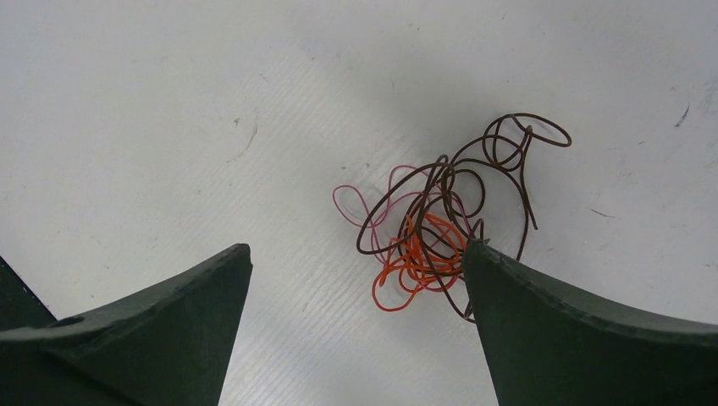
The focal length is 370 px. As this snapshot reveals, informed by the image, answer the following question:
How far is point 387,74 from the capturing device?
24.0cm

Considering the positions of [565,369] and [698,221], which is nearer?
[565,369]

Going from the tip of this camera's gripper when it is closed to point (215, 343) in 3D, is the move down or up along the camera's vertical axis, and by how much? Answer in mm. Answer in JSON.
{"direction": "down", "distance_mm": 25}

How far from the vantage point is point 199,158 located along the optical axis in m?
0.271

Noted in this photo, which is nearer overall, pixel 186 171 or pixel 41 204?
pixel 186 171

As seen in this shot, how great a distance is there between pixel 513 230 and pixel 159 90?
0.272 metres

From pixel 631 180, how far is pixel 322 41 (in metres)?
0.212

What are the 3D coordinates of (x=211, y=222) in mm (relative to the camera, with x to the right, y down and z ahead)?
(-110, 12, 272)

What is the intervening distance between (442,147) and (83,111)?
28.3cm

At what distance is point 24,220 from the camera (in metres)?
0.308

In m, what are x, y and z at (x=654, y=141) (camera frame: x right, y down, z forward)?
(0.171, -0.038, 0.210)

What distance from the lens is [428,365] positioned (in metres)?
0.244

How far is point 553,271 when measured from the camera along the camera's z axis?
0.225m

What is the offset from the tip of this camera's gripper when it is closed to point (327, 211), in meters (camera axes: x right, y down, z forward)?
(-0.021, -0.015, 0.103)

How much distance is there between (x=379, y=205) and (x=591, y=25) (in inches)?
6.53

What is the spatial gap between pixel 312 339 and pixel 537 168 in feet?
0.619

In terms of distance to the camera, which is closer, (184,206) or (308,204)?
(308,204)

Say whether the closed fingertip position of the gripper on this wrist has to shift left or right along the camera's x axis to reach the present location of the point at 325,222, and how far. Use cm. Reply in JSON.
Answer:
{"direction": "left", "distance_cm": 2.2}

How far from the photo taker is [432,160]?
23.6 cm

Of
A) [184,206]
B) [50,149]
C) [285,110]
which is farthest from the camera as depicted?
[50,149]

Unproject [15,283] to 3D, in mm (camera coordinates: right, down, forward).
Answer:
(-298, 67, 314)

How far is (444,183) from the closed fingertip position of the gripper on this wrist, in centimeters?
10.6

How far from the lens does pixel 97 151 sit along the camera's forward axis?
0.289 meters

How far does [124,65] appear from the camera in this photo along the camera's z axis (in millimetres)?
280

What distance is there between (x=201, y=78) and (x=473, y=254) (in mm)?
235

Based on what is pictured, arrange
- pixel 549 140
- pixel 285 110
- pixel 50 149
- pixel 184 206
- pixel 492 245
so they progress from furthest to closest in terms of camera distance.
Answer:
pixel 50 149 > pixel 184 206 > pixel 285 110 > pixel 492 245 > pixel 549 140

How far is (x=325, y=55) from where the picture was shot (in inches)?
9.74
